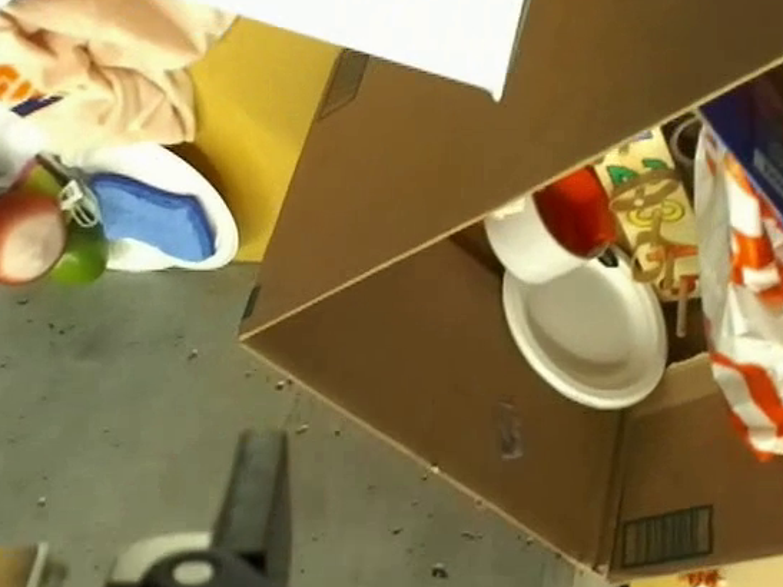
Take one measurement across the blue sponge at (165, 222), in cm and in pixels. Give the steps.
Physical span: about 10.7 cm
Edge pixels: (99, 202), (213, 237)
Apparent span = sqrt((213 - 99)^2 + (237 - 202)^2) = 119 px
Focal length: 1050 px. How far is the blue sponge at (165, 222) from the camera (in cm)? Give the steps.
Distance = focal length * physical span / apparent span = 1050 * 10.7 / 119 = 94.4 cm
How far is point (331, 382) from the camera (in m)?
0.647
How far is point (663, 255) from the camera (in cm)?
80.3
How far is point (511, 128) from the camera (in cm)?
49.8
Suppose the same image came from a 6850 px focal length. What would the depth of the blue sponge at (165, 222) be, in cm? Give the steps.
Distance = focal length * physical span / apparent span = 6850 * 10.7 / 119 = 615.9 cm
